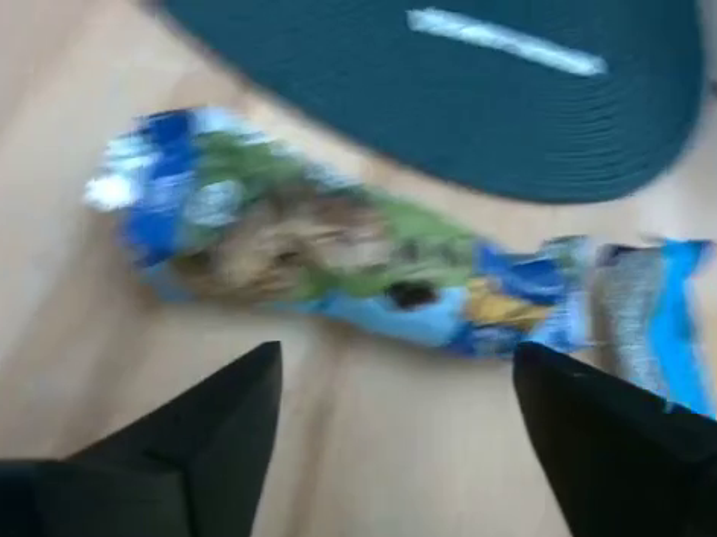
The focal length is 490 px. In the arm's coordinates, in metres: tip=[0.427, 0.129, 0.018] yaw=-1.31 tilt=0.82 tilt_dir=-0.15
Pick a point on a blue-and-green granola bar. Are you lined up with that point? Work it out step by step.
Blue-and-green granola bar: pixel (350, 273)
Where the gripper would land if lowered straight down: (370, 371)
Error right in the picture: about -0.017 m
Error up in the picture: about 0.013 m
Picture right, in the arm's axes = (cos(yaw), sin(yaw)) = (cos(-1.31), sin(-1.31)) = (0.258, -0.966)
Picture up, in the arm's axes = (-sin(yaw), cos(yaw)) = (0.966, 0.258)
Move = error right * picture right + error up * picture up = -0.017 * (0.258, -0.966) + 0.013 * (0.966, 0.258) = (0.008, 0.020) m
New position = tip + move = (0.427, 0.129) + (0.008, 0.020) = (0.435, 0.149) m
Length of the move = sqrt(0.008^2 + 0.020^2) = 0.022 m
Lined up (within 0.02 m)? 0.022 >= 0.02, so no
